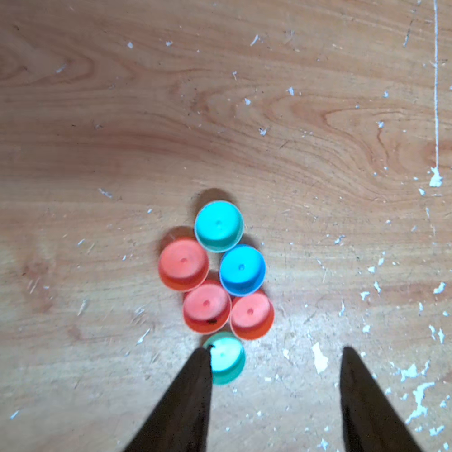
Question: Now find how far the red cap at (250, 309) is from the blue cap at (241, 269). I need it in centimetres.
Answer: 2.3

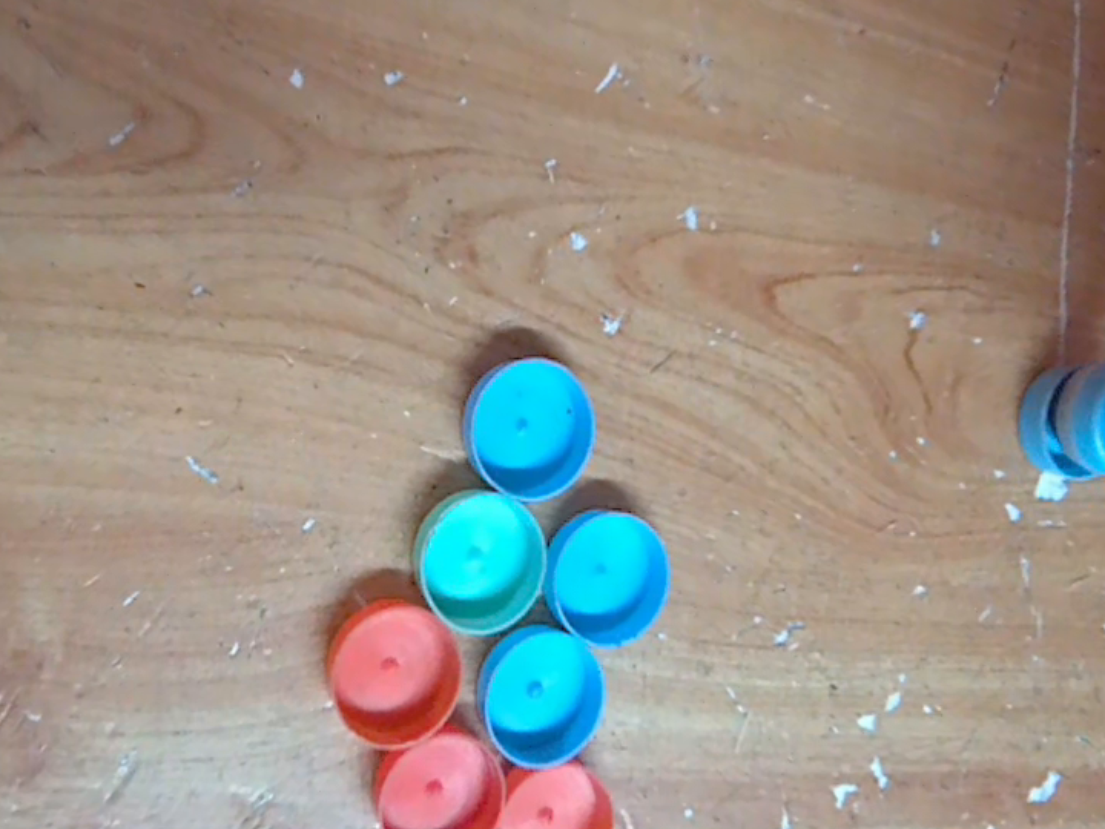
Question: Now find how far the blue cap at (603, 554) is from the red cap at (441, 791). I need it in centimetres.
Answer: 5.7

